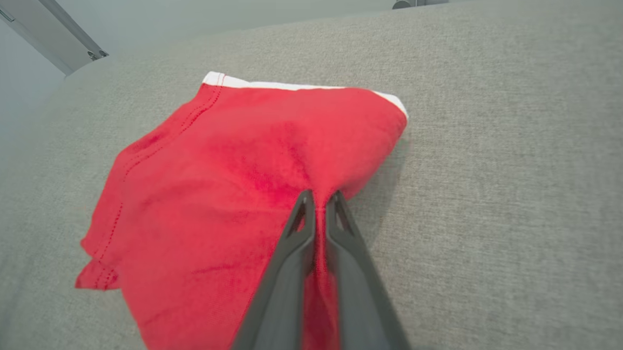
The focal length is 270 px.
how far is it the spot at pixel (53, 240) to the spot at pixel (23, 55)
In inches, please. 34.7 inches.
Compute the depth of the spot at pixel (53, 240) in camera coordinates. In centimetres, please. 22.7 centimetres.
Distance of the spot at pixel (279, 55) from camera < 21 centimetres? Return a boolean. False
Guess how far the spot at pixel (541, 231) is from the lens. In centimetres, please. 12.8 centimetres.
